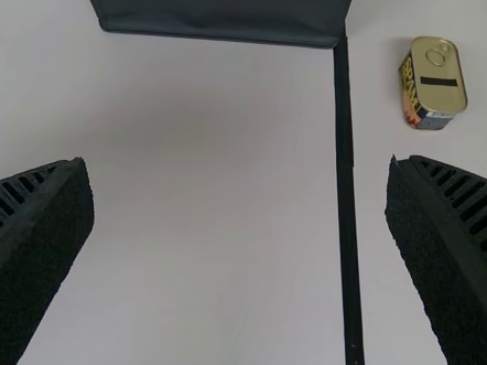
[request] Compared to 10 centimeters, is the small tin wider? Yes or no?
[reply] No
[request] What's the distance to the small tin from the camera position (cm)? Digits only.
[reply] 46.3
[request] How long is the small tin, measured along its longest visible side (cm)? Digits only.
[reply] 10.6
